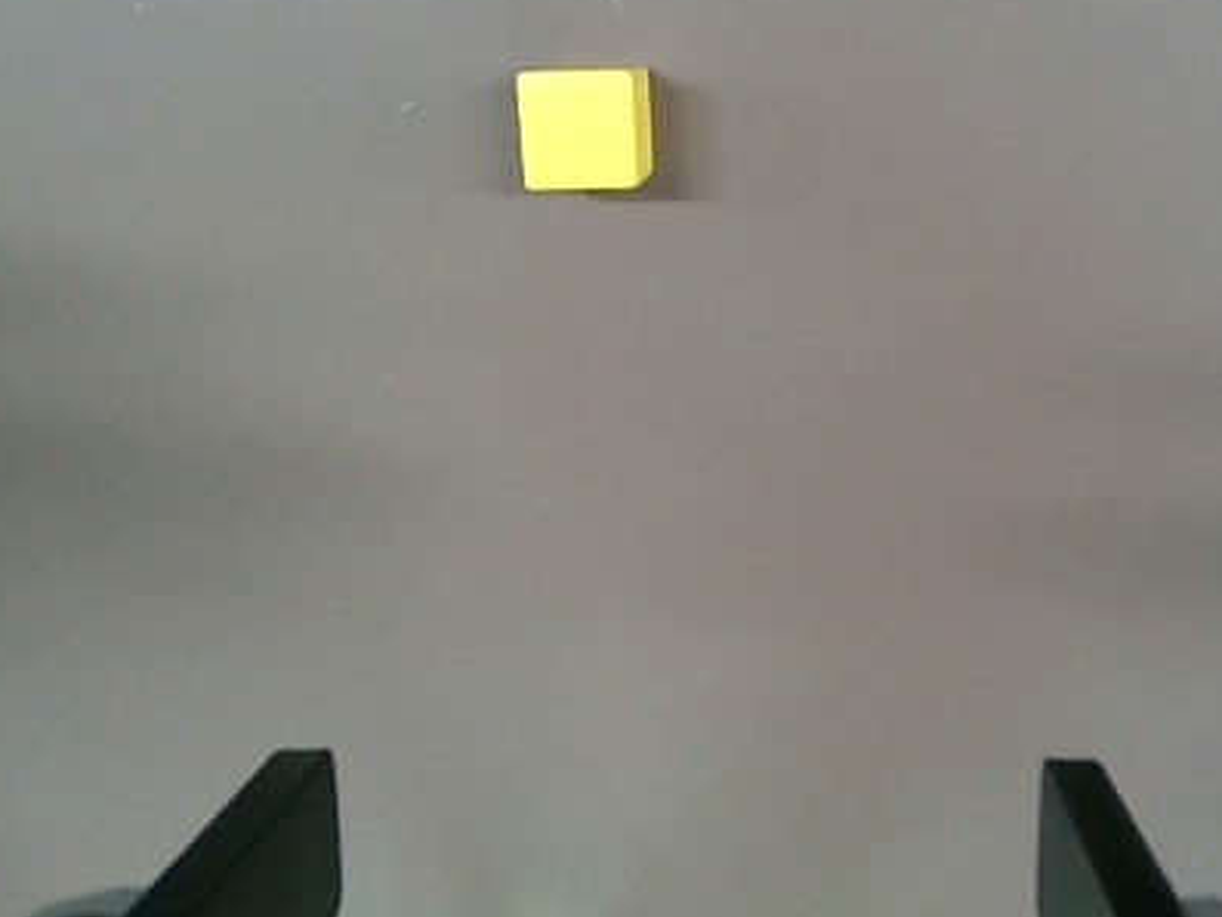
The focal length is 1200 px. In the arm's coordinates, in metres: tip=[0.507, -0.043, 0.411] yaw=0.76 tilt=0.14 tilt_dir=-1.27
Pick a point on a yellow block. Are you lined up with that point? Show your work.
Yellow block: pixel (581, 118)
Spot straight below the gripper: (802, 271)
Offset right in the picture ≈ -0.092 m
Offset up in the picture ≈ 0.073 m
Picture right, in the arm's axes = (cos(yaw), sin(yaw)) = (cos(0.76), sin(0.76)) = (0.725, 0.689)
Picture up, in the arm's axes = (-sin(yaw), cos(yaw)) = (-0.689, 0.725)
Move = offset right × picture right + offset up × picture up = -0.092 × (0.725, 0.689) + 0.073 × (-0.689, 0.725) = (-0.117, -0.010) m
Target = tip + move = (0.507, -0.043) + (-0.117, -0.010) = (0.390, -0.053) m
Distance to move = √((-0.117)² + (-0.010)²) = 0.117 m
Lined up (within 0.02 m)? 0.117 ≥ 0.02, so no
